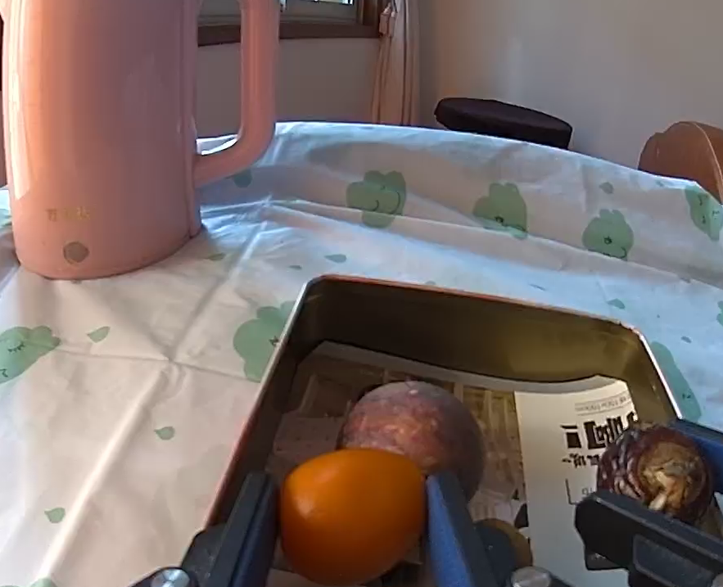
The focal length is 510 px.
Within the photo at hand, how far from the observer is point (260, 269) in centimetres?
30.1

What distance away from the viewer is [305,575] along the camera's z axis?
105 millimetres

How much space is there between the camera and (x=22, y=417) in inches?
7.15

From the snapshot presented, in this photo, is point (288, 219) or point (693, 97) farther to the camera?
point (693, 97)

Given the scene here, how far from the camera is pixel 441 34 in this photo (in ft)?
7.633

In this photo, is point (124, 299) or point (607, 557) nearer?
point (607, 557)

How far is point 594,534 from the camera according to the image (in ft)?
0.350

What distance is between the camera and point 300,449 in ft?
0.606

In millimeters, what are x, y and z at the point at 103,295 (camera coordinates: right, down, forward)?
(-152, -2, 270)

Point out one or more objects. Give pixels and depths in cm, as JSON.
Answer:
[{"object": "pink kettle", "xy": [111, 103], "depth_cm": 25.4}, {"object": "round purple-brown fruit", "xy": [414, 426], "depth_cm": 14.1}, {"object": "metal tray", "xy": [447, 312], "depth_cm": 21.5}, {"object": "small orange fruit", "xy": [349, 514], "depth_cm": 10.2}]

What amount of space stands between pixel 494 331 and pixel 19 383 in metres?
0.227

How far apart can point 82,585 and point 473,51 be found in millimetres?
2648

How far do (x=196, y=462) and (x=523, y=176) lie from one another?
32.9 centimetres

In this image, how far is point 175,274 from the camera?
0.295m

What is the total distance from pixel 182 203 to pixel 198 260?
4.4 cm

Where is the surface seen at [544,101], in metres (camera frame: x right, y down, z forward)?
(0.911, -0.988, 2.285)

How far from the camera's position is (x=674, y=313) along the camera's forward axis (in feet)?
1.020
